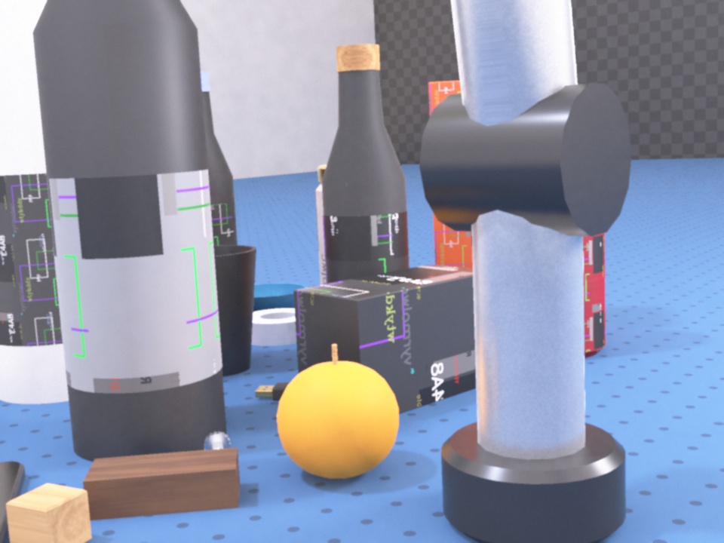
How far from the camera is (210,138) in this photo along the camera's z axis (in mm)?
809

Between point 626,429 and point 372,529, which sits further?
point 626,429

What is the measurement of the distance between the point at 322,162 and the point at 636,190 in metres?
2.343

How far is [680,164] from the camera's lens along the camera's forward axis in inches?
131.98

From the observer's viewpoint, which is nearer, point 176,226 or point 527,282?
point 527,282

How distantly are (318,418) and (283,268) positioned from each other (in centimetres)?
77.8

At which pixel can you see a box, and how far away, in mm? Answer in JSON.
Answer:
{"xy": [395, 329], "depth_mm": 551}

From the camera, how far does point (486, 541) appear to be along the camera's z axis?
0.374 metres

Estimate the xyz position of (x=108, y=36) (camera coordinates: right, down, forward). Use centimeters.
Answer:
(-12.8, -11.8, 46.1)

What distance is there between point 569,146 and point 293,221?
5.023 ft

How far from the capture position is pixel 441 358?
580 millimetres

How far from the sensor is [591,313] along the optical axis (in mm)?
662

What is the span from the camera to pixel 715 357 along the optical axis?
2.150ft

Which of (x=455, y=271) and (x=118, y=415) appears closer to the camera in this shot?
(x=118, y=415)

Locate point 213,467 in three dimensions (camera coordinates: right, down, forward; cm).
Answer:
(-7.0, 9.2, 43.0)

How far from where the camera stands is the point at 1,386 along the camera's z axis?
63.1cm

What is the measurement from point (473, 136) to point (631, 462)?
0.665 ft

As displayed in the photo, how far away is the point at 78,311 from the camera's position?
1.602ft
